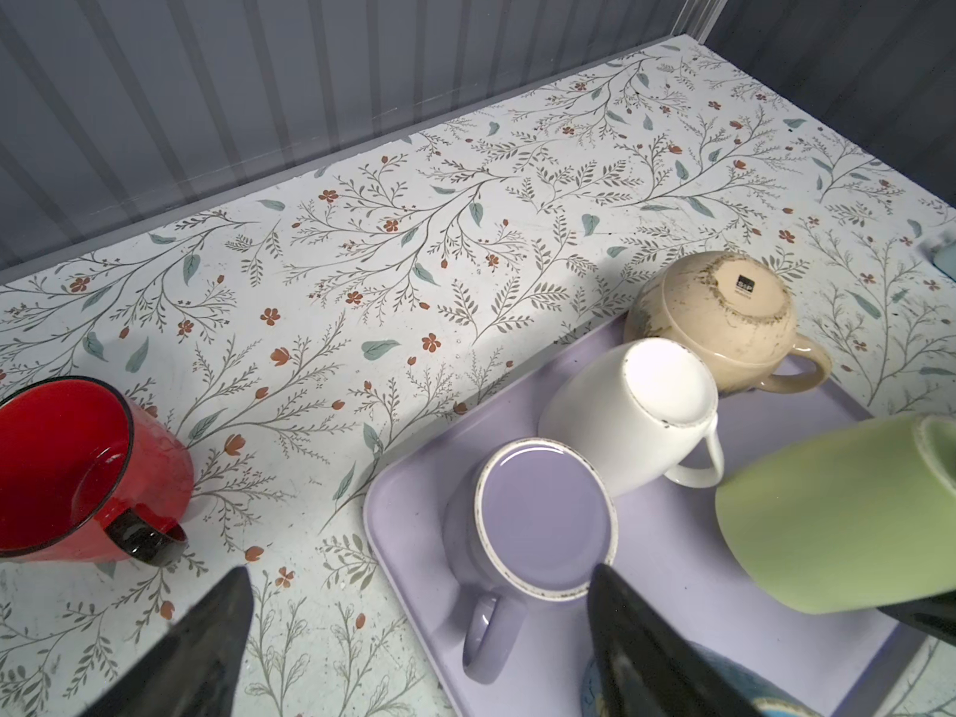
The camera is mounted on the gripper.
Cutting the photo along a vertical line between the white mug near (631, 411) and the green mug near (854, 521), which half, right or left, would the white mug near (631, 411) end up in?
left
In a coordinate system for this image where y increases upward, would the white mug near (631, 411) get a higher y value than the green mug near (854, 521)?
yes
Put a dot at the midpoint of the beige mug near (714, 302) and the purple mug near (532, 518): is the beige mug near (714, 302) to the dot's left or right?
right
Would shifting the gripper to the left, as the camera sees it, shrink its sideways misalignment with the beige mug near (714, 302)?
no
